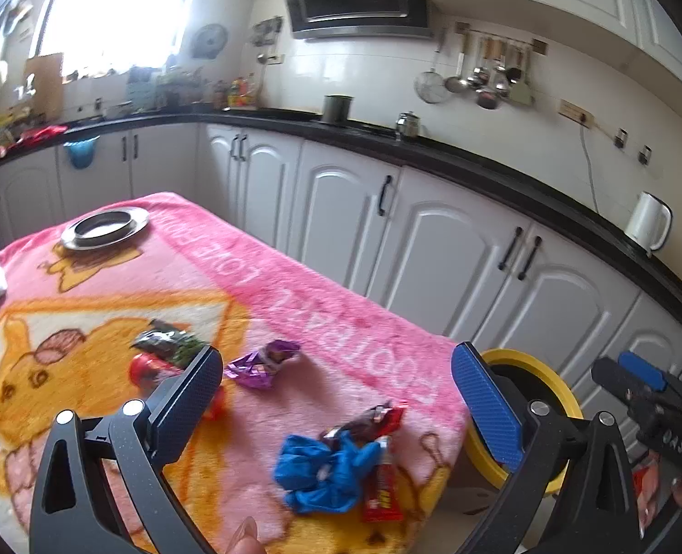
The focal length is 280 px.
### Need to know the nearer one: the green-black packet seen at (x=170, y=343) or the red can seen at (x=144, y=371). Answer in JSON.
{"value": "red can"}

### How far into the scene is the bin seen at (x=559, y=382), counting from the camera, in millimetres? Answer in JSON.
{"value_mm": 371}

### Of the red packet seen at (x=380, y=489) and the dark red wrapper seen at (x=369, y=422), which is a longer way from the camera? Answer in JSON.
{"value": "dark red wrapper"}

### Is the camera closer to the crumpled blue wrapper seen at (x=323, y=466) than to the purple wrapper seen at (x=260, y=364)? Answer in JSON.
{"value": true}

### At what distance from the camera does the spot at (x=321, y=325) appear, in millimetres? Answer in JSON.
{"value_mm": 338}

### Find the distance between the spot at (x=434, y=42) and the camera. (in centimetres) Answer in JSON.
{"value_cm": 91.9}

